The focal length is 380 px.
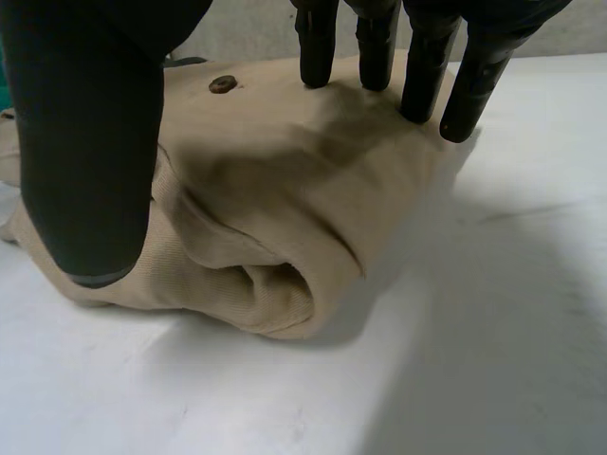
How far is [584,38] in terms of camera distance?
1.641 feet

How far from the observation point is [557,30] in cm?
51.1

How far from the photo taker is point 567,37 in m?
0.509

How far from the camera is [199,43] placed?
853 millimetres

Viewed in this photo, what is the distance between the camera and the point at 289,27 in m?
0.718

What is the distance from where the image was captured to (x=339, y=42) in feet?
2.230

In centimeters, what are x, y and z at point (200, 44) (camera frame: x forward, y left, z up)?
(85.3, 22.9, 41.5)

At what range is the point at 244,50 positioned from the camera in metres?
0.798

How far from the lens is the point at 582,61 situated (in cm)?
44.5

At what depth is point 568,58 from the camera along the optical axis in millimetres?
474
